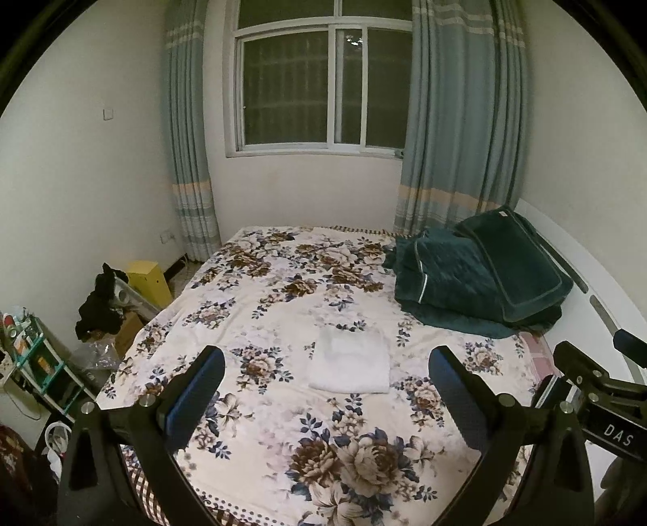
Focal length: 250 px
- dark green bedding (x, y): x=477, y=279
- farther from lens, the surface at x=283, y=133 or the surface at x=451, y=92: the surface at x=283, y=133
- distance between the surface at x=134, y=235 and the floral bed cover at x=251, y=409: 1.731 m
